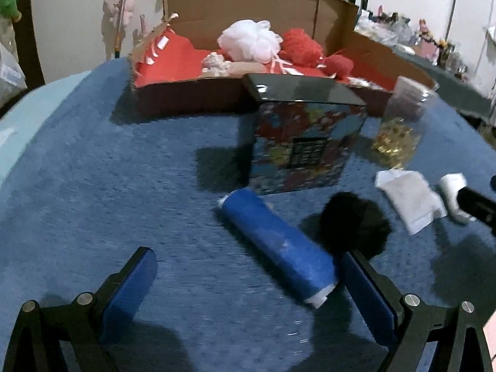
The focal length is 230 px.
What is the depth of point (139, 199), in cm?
13.4
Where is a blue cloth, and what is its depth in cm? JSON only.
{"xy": [218, 350], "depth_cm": 8.0}
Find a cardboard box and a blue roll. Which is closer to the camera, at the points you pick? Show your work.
Cardboard box: at (206, 8), depth ≈ 31.3 cm
Blue roll: at (308, 267), depth ≈ 9.6 cm
Depths: 9.6 < 31.3
Closer to the camera: blue roll
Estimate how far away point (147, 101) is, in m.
0.18
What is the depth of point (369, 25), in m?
0.81
